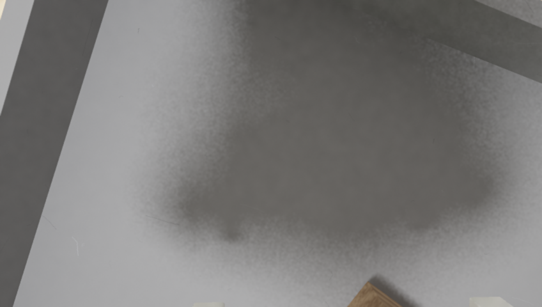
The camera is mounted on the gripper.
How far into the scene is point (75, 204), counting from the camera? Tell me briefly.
151 mm, roughly.

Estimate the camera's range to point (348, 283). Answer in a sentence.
That's 160 mm.

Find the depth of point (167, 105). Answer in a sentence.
Its depth is about 148 mm.

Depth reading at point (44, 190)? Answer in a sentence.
It's about 146 mm away.

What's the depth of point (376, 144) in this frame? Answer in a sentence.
It's roughly 154 mm from the lens.

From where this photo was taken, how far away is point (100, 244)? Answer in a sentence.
The camera is 153 mm from point (100, 244).

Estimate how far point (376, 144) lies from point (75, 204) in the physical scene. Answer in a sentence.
It comes to 128 mm.

